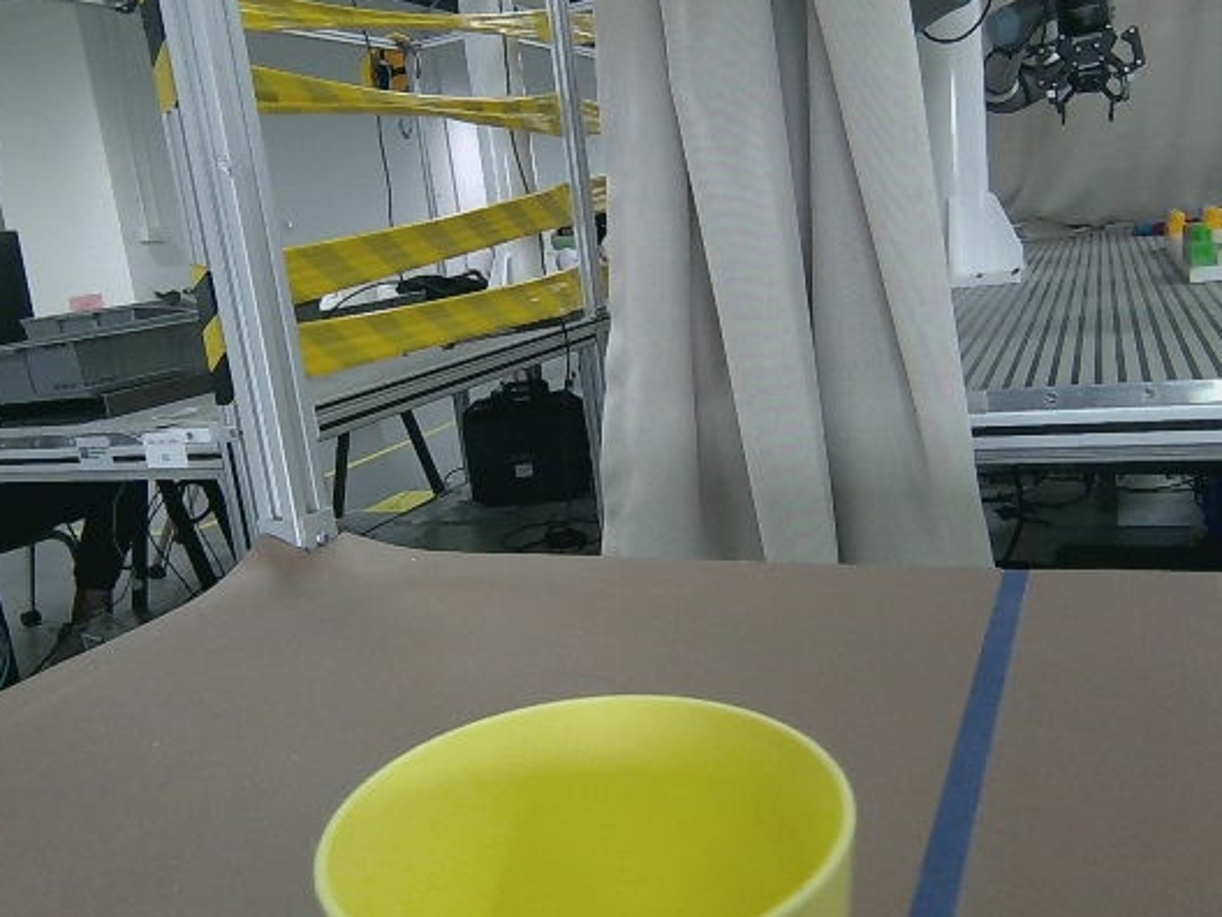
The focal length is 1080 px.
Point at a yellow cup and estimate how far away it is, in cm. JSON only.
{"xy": [602, 848], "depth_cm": 19.3}
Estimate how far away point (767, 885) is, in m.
0.177
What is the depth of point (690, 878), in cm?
18.8
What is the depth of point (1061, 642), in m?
0.395
